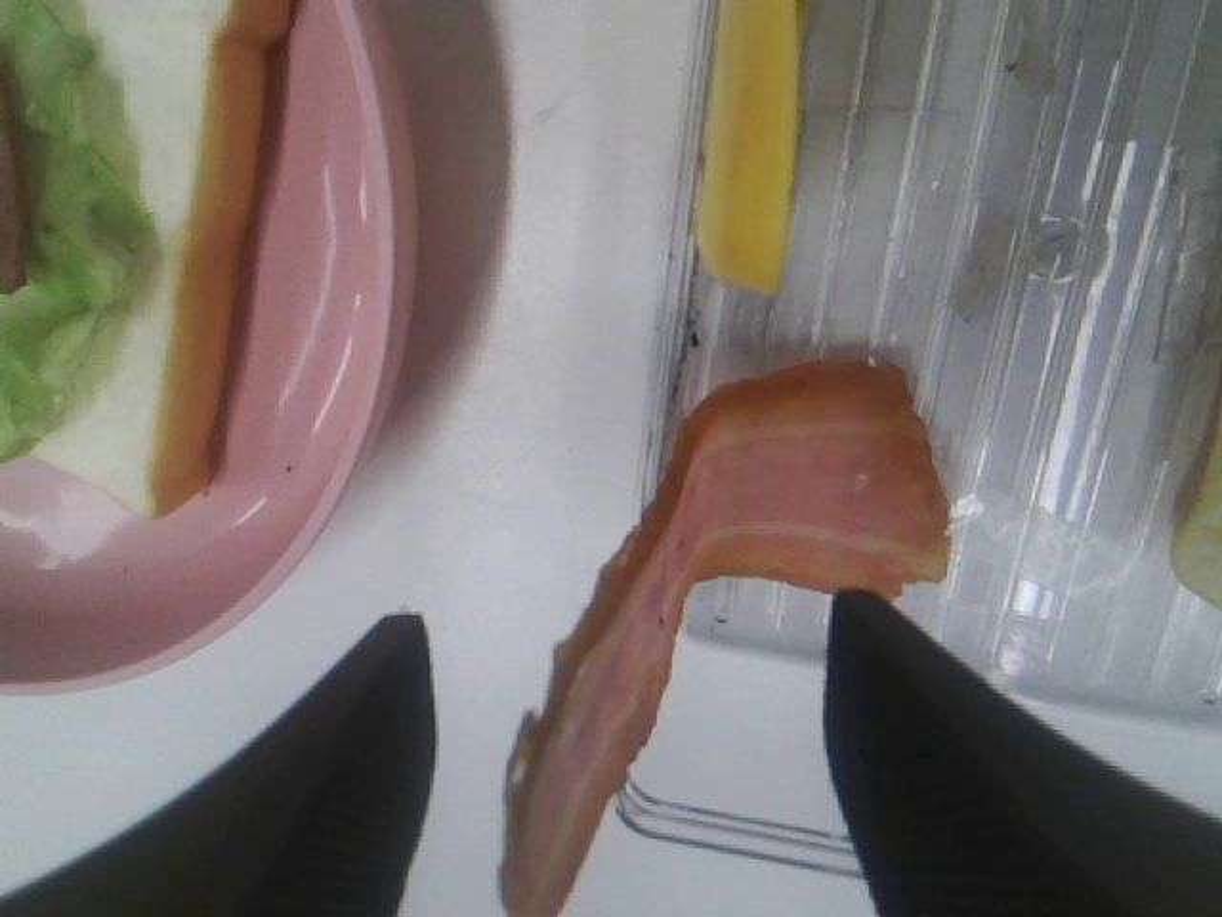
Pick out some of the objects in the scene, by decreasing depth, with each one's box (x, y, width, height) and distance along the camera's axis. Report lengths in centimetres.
1. pink plate: [0, 0, 414, 692]; 21.4 cm
2. green lettuce leaf: [0, 0, 157, 460]; 17.2 cm
3. clear plastic tray: [621, 0, 601, 871]; 16.9 cm
4. brown food piece: [0, 73, 29, 221]; 16.9 cm
5. white bread slice: [34, 0, 256, 518]; 16.4 cm

